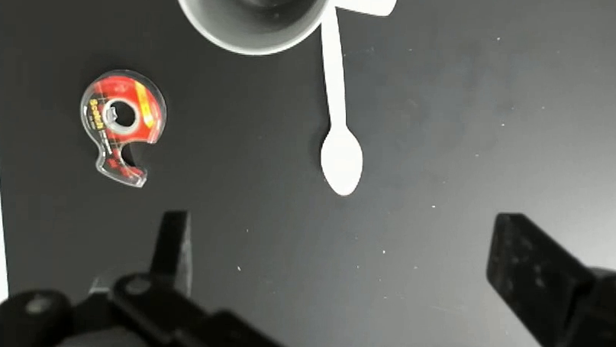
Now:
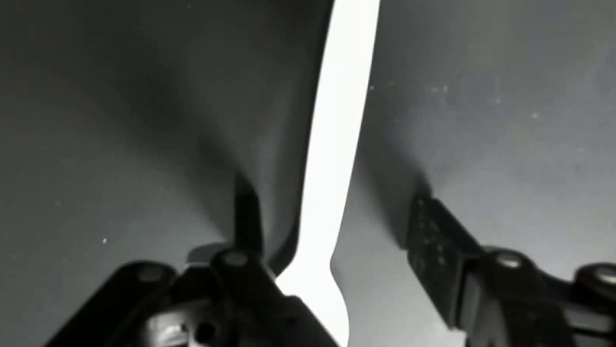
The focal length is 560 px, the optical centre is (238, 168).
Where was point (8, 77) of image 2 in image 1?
[216, 83]
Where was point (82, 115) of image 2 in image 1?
[243, 90]
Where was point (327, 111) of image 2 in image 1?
[330, 68]
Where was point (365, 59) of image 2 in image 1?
[338, 46]
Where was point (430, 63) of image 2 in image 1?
[364, 41]
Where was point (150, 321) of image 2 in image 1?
on the gripper
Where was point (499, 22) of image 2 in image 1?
[385, 20]
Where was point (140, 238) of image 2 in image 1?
[273, 133]
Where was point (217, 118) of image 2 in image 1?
[291, 80]
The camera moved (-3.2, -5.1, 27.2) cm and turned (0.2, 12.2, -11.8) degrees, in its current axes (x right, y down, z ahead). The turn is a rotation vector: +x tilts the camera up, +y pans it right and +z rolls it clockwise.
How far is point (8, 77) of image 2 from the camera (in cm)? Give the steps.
In image 1: (216, 83)
Lens distortion: small
Corrected for the turn = (216, 83) rotated by (-0.2, -12.2, 11.8) degrees = (113, 67)
Shift in x = 113 - 8 = 105 px
Pixels from centre = 113 - 238 = -125 px
Depth = (focal length · move right - pixels from centre · move ahead) / shift = (560 · (-3.2) - (-125) · 27.2) / 105 = (-1792 - (-3400)) / 105 = 1608 / 105 = 15.3 cm
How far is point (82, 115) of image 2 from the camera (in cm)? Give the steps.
In image 1: (243, 90)
Lens distortion: small
Corrected for the turn = (243, 90) rotated by (-0.2, -12.2, 11.8) degrees = (139, 81)
Shift in x = 139 - 82 = 57 px
Pixels from centre = 139 - 238 = -99 px
Depth = (focal length · move right - pixels from centre · move ahead) / shift = (560 · (-3.2) - (-99) · 27.2) / 57 = (-1792 - (-2692.8)) / 57 = 900.8 / 57 = 15.8 cm
